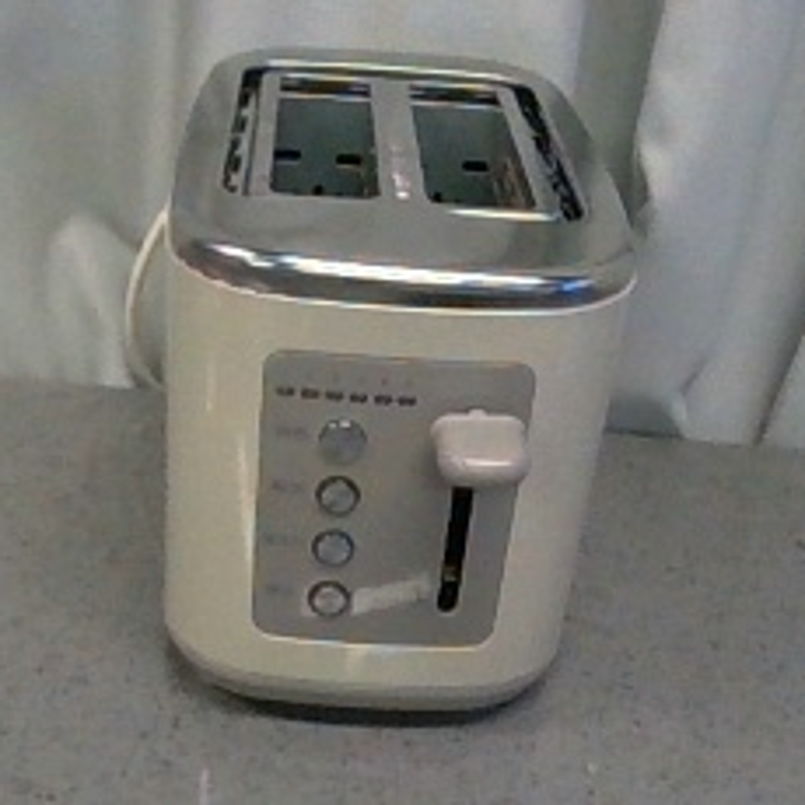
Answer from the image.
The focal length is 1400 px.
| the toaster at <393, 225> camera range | 43 cm |
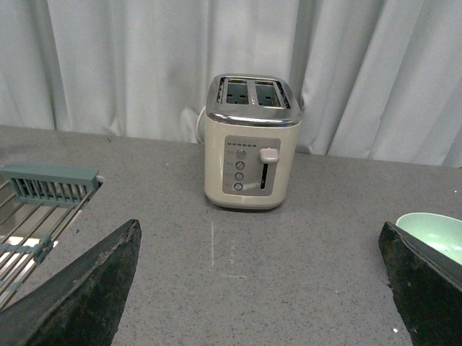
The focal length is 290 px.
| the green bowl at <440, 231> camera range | 45 cm |
